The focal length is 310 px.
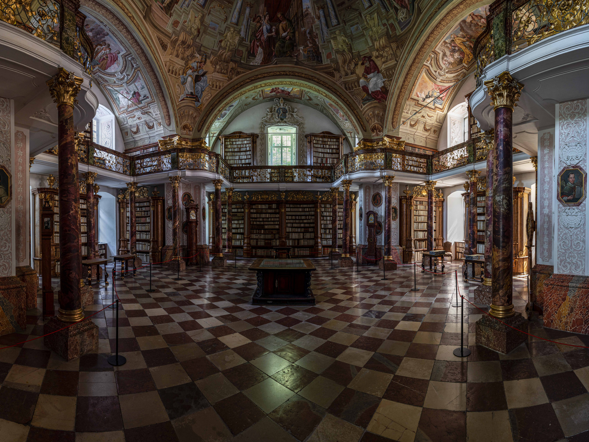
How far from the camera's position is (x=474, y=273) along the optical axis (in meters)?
10.3

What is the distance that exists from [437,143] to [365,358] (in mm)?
13331

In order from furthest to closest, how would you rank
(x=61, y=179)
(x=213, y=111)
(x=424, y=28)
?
(x=213, y=111), (x=424, y=28), (x=61, y=179)

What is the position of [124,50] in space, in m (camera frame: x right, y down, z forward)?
(-5.83, -5.84, 10.36)

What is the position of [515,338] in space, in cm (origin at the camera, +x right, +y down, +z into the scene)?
(305, 163, 441)

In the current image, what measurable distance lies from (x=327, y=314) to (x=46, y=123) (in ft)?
22.2

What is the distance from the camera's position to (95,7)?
8798 millimetres

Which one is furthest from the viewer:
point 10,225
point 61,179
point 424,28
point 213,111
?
point 213,111

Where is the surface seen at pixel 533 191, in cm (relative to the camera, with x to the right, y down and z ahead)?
(925, -114, 1242)

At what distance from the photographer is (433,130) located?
47.7 ft

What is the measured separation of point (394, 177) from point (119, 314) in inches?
427

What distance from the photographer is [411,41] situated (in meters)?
10.9

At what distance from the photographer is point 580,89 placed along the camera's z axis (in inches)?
196

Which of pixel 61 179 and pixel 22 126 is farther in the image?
pixel 22 126

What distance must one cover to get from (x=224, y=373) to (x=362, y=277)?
7.36 m

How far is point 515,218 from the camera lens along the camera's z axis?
11.3m

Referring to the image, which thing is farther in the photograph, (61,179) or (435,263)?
(435,263)

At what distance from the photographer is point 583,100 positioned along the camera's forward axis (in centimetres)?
527

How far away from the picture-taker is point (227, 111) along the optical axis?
15.2 m

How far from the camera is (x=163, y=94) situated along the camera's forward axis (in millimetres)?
11546

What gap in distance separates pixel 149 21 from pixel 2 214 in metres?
8.07

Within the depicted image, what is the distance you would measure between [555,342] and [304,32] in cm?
1239

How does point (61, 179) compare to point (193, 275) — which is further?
point (193, 275)
